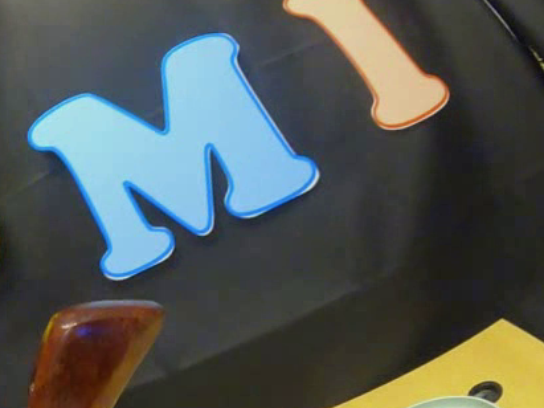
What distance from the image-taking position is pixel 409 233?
26.67 inches

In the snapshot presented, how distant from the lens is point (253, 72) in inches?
25.27

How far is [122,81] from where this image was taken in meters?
0.60

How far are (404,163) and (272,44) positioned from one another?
287mm

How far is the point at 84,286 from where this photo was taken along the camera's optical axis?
1.870 ft

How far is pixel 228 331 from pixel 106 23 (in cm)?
57.5

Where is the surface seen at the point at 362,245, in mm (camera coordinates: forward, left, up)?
(663, -147, -65)

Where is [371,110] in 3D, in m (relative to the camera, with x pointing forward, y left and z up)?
(0.673, -0.179, 0.170)

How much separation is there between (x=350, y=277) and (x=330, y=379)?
0.18m

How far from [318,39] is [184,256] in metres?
0.46

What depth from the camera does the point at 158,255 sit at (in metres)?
0.60

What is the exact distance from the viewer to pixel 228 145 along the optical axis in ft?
2.07

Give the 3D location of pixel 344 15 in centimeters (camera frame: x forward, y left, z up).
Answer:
(67.0, -17.4, 36.0)

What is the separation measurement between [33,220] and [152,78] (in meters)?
0.31

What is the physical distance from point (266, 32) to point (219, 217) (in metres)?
0.35

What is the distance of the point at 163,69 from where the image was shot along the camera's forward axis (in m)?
0.61

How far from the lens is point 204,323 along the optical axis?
2.000 ft

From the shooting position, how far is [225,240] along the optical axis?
2.043ft
